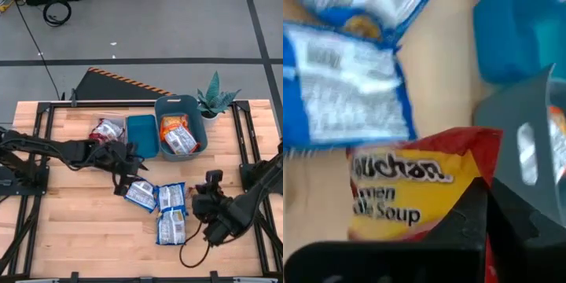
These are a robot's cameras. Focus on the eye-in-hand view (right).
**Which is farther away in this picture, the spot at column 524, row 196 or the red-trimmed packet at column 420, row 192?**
the spot at column 524, row 196

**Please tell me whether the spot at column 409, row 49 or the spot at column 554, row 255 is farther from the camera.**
I think the spot at column 409, row 49.

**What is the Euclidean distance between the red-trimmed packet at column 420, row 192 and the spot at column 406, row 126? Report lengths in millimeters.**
It comes to 128mm.

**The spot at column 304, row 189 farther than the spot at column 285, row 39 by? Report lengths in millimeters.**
I'd say 29mm.

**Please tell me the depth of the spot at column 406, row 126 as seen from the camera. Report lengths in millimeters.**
About 237mm.

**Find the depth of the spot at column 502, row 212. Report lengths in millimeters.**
Approximately 71mm.

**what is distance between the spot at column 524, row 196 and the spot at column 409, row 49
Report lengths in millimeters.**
They're about 200mm apart.

